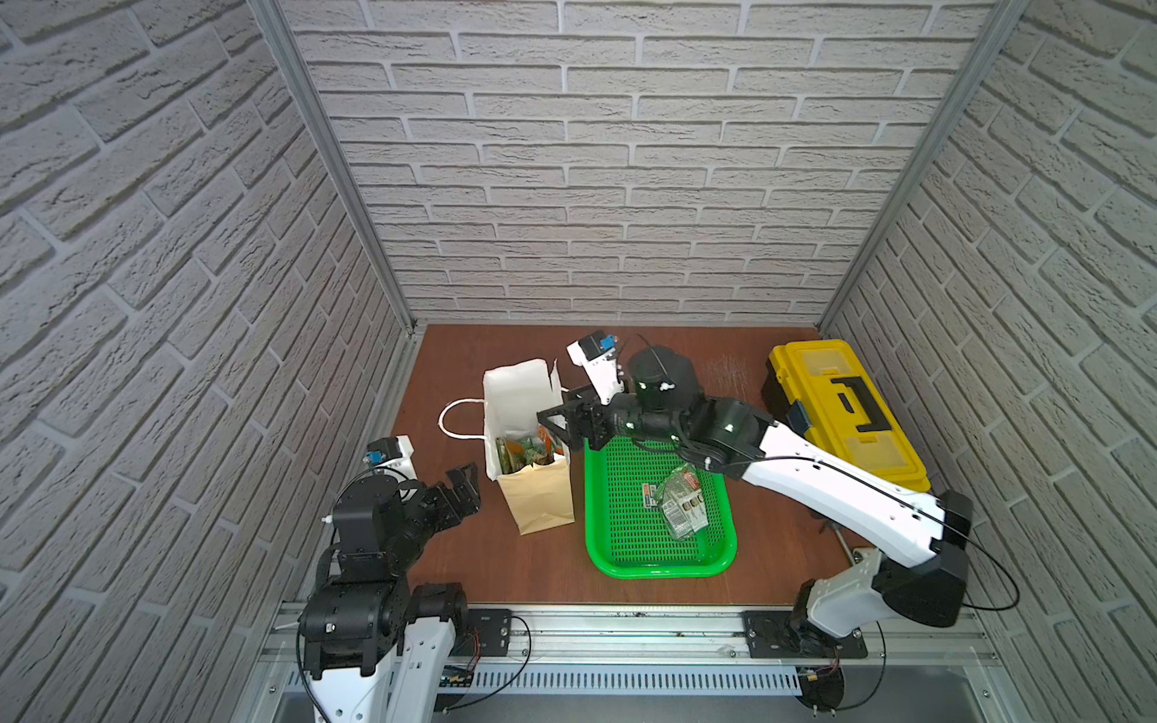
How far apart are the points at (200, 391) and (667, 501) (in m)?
0.784
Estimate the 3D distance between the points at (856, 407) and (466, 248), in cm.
93.4
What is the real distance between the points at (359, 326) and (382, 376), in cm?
17.8
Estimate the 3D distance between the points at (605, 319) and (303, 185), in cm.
75.4
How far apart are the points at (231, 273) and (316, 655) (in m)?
0.549
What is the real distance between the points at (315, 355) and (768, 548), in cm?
96.5
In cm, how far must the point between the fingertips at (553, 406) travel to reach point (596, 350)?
13.6
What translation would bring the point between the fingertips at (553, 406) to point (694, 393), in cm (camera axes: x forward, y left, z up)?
-14.6, -17.4, 2.8
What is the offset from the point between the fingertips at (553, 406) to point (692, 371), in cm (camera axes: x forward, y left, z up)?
-15.9, -16.8, 5.4
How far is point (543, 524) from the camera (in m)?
0.840
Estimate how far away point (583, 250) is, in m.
1.088
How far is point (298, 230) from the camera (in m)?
0.802
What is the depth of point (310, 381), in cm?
84.3
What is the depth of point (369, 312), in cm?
106.8
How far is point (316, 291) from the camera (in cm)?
85.4
